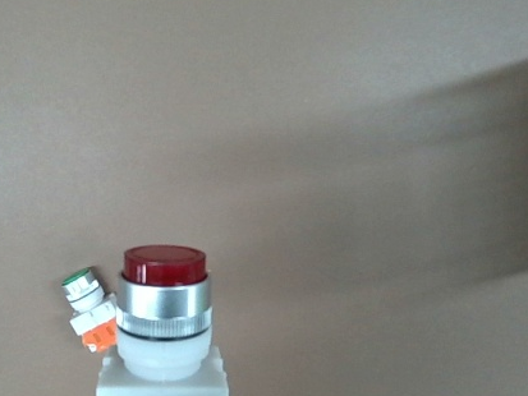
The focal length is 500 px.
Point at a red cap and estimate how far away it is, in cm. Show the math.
Pixel: (155, 266)
Endpoints: (124, 265), (205, 265)
Size in the image = 205 - 124 = 81 px
Physical size ≈ 2.3 cm
Distance = focal length · physical size / size in the image = 500 · 2.3 / 81 = 14.2 cm
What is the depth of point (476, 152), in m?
0.407
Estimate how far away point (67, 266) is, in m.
0.408
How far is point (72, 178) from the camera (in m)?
0.392
